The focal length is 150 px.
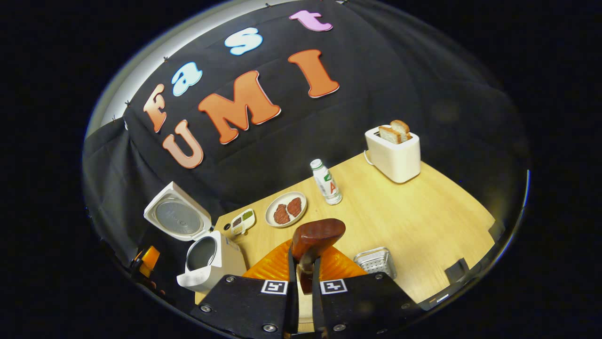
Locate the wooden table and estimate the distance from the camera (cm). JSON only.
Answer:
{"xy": [423, 221], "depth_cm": 29.0}

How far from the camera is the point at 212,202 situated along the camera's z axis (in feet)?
2.98

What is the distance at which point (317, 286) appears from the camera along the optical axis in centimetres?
6.4

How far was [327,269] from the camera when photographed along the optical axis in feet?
0.28

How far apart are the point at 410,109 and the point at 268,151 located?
89.0cm

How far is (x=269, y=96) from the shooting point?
2.036 feet

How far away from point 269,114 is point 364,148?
1.818 feet

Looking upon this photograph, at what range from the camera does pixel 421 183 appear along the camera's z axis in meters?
0.39

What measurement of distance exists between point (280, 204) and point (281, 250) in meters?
0.56

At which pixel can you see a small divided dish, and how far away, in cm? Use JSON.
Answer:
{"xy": [242, 220], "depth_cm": 68.5}

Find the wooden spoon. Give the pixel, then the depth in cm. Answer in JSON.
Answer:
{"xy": [317, 235], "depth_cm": 8.0}

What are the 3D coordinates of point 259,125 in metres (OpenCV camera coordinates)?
(-0.209, -0.260, 0.692)

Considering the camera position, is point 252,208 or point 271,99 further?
point 252,208

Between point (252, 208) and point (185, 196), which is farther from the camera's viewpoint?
point (252, 208)

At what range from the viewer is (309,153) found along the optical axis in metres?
0.79

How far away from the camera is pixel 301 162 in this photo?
81.9 centimetres

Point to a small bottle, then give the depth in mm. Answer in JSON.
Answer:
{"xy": [327, 181], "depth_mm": 481}

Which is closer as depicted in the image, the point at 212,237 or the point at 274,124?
the point at 212,237

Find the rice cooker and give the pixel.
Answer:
(209, 256)

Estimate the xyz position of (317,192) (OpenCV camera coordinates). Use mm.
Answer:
(67, 98, 651)

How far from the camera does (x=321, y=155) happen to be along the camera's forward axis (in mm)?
807

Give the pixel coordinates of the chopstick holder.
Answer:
[374, 261]

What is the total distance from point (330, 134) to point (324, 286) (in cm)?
76.1
